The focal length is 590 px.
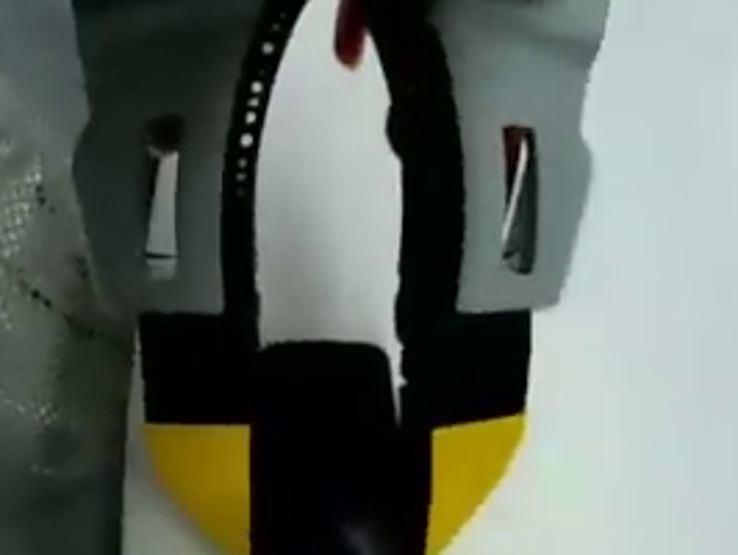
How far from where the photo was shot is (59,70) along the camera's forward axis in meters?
0.177

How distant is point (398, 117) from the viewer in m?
0.109

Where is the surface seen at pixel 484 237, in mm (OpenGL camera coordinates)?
(21, 7, -104)

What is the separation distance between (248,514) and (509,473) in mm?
77

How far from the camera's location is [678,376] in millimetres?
180

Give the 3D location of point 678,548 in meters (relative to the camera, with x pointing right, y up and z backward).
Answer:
(0.095, -0.080, -0.146)

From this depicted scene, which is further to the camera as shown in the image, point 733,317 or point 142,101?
point 733,317

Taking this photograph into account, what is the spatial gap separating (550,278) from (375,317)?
8.2 centimetres

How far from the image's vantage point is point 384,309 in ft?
0.604

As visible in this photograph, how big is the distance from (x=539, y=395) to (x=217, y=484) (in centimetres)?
10.2

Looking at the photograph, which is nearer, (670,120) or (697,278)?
(697,278)

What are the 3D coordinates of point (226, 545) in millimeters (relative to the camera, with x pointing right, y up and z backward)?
(-34, -63, -126)

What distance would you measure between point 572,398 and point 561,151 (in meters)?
0.098

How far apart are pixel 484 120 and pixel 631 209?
0.495 feet

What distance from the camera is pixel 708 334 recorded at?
0.624 feet

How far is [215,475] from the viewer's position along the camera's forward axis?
0.115m

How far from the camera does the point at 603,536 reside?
0.148 m

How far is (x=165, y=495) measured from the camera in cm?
14.4

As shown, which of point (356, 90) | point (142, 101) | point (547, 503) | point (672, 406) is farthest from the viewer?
point (356, 90)

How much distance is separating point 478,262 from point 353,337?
80 millimetres

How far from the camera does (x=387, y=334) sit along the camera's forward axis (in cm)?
17.9

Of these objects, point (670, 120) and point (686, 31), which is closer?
point (670, 120)

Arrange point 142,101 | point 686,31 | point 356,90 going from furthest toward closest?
point 686,31, point 356,90, point 142,101
